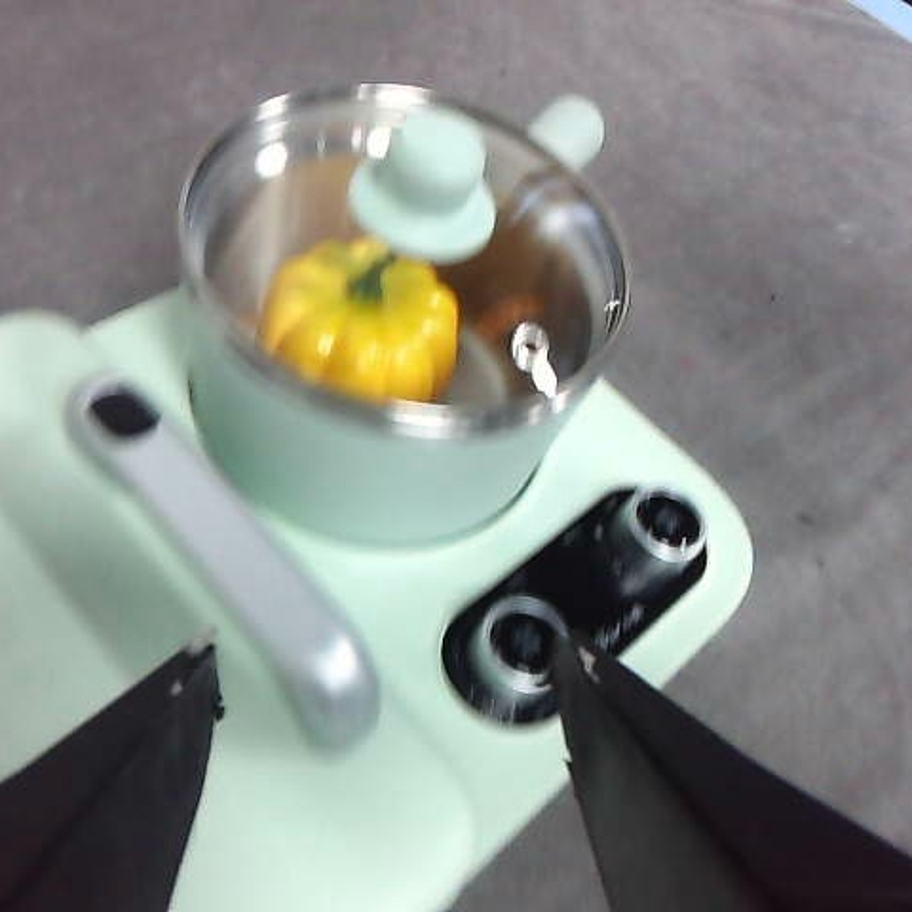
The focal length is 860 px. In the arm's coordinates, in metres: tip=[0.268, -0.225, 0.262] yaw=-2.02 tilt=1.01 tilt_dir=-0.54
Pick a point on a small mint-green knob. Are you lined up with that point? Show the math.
Small mint-green knob: pixel (420, 198)
Spot straight below the gripper: (322, 886)
Gap right in the image ~ 0.017 m
Gap up in the image ~ 0.187 m
Image right, in the arm's axes = (cos(yaw), sin(yaw)) = (cos(-2.02), sin(-2.02)) = (-0.434, -0.901)
Image up, in the arm's axes = (-sin(yaw), cos(yaw)) = (0.901, -0.434)
Move = gap right * image right + gap up * image up = 0.017 * (-0.434, -0.901) + 0.187 * (0.901, -0.434) = (0.161, -0.096) m
New position = tip + move = (0.268, -0.225) + (0.161, -0.096) = (0.429, -0.321) m
Length of the move = sqrt(0.161**2 + (-0.096)**2) = 0.187 m
Lined up (within 0.02 m)? 0.187 >= 0.02, so no
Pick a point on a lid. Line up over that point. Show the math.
Lid: pixel (365, 171)
Spot straight below the gripper: (322, 886)
Gap right in the image ~ 0.000 m
Gap up in the image ~ 0.208 m
Image right, in the arm's axes = (cos(yaw), sin(yaw)) = (cos(-2.02), sin(-2.02)) = (-0.434, -0.901)
Image up, in the arm's axes = (-sin(yaw), cos(yaw)) = (0.901, -0.434)
Move = gap right * image right + gap up * image up = 0.000 * (-0.434, -0.901) + 0.208 * (0.901, -0.434) = (0.187, -0.090) m
New position = tip + move = (0.268, -0.225) + (0.187, -0.090) = (0.455, -0.315) m
Length of the move = sqrt(0.187**2 + (-0.090)**2) = 0.208 m
Lined up to begin with (within 0.02 m)? 0.208 >= 0.02, so no
